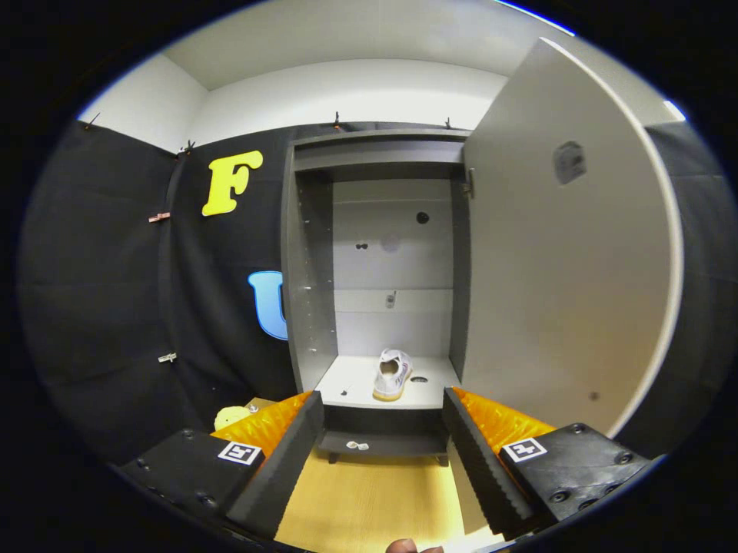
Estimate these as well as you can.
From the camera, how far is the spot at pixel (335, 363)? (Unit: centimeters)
Approximately 66.8 cm.
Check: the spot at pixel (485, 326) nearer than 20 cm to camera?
No.
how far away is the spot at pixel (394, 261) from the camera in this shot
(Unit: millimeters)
Approximately 725 mm.
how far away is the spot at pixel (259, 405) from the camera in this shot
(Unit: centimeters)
Approximately 84.3 cm.
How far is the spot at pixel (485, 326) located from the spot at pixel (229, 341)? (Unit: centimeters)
Approximately 89.4 cm.
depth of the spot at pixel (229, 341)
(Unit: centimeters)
Approximately 84.3 cm.
